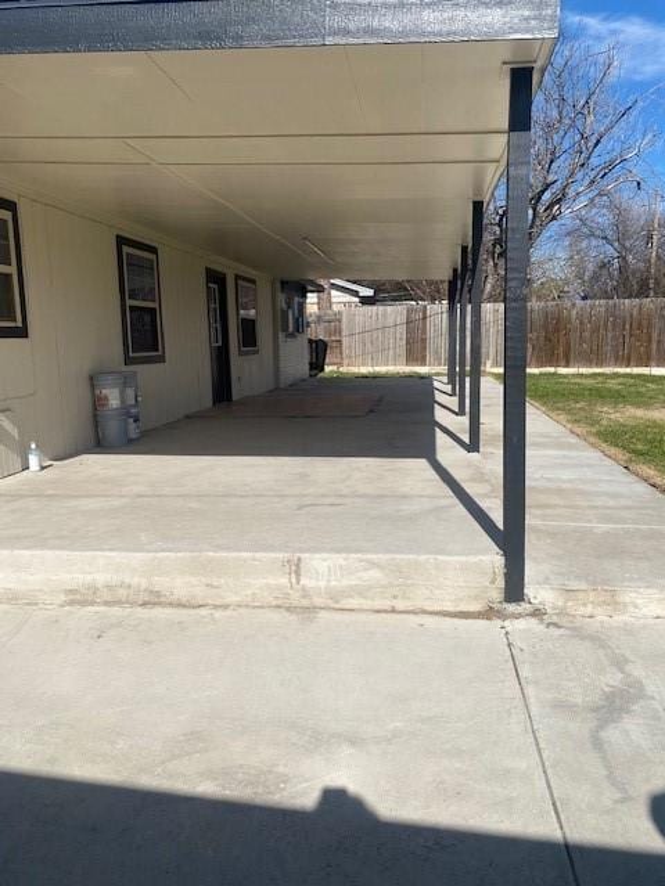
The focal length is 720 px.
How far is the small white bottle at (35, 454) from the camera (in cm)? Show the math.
Endpoints: (34, 441), (36, 472)
Physical size ≈ 29.9 cm
Size in pixels = sqrt((36 - 34)^2 + (472 - 441)^2) = 31 px
Depth = focal length * physical size / size in pixels = 720 * 29.9 / 31 = 694.5 cm
